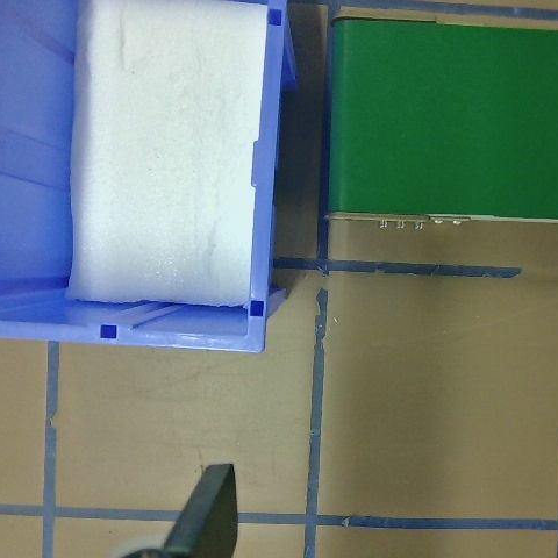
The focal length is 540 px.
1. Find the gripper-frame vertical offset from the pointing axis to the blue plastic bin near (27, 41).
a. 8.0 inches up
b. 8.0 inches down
a. 8.0 inches up
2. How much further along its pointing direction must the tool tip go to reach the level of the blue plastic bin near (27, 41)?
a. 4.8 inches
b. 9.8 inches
b. 9.8 inches
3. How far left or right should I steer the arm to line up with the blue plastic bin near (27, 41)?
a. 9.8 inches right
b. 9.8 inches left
b. 9.8 inches left
